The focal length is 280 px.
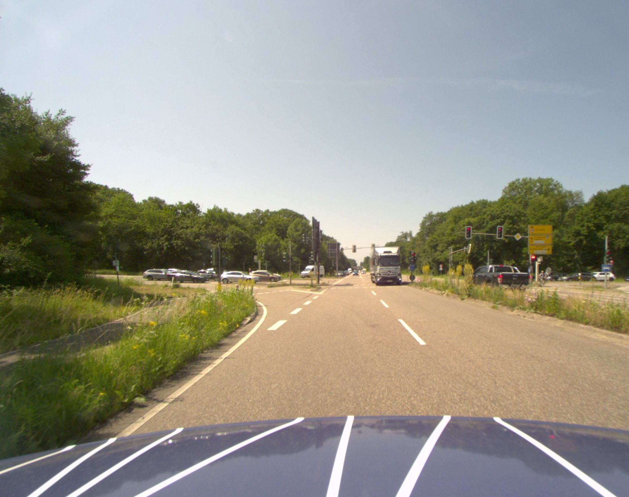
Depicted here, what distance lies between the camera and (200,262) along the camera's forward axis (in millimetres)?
61515

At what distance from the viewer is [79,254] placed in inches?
722

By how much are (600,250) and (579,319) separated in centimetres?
6642

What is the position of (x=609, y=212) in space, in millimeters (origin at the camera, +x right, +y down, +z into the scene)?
(58672, -7384, 50028)

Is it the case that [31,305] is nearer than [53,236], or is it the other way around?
[31,305]

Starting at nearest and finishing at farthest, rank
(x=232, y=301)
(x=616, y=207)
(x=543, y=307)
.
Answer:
1. (x=543, y=307)
2. (x=232, y=301)
3. (x=616, y=207)

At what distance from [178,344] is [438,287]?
1554cm

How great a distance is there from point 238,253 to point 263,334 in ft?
190

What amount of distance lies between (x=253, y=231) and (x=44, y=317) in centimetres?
7022

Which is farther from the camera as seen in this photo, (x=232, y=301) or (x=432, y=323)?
(x=232, y=301)

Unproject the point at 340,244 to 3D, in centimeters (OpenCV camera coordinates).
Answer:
(555, -58, 5563)

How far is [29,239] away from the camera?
14.3 m

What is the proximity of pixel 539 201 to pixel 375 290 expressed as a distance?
53712 mm

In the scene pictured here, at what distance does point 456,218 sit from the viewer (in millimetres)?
71145

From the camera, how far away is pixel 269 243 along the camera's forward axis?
213 feet

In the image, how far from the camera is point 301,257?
6963cm

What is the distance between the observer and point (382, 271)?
26654 millimetres

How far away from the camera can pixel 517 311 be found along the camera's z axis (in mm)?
8274

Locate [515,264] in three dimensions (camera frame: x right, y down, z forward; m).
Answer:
(42.34, 3.34, 54.52)

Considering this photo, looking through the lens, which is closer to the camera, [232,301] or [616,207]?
[232,301]

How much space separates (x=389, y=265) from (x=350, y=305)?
1453cm

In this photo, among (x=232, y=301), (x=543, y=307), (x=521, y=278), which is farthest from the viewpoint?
(x=521, y=278)

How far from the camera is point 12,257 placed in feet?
42.8
